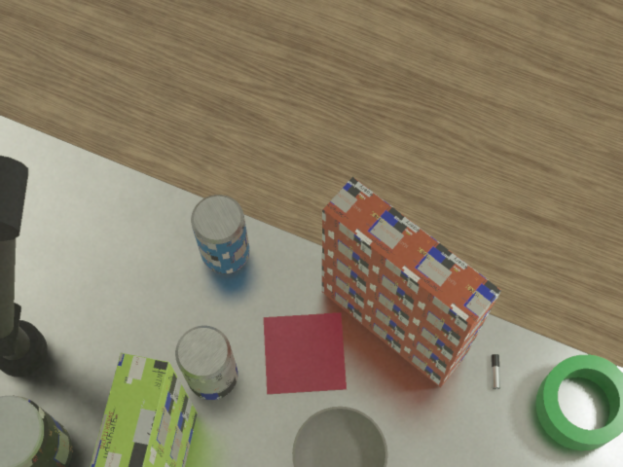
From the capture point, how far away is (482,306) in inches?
42.19

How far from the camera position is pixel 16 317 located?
124.3 centimetres

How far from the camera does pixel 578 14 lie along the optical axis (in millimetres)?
2418

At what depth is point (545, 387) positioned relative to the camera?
1.285m

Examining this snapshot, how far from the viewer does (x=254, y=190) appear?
7.428 ft

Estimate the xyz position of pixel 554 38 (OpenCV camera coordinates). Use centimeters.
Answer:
(55.7, -44.8, 239.5)

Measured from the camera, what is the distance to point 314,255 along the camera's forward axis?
1.400m

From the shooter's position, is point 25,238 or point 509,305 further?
point 509,305

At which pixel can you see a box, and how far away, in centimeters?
(401, 282), 111.5 centimeters

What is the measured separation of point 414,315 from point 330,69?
128.4 cm

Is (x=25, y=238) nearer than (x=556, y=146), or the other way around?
(x=25, y=238)

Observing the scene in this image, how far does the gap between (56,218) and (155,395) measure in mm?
446

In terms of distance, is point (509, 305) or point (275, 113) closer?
point (509, 305)

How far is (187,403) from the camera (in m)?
1.233

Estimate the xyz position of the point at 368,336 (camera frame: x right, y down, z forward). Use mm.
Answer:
(74, 134, 1359)

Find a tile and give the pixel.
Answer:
(304, 353)

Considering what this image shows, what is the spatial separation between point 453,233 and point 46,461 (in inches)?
47.87

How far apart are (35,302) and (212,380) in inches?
11.78

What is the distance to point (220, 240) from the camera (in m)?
1.279
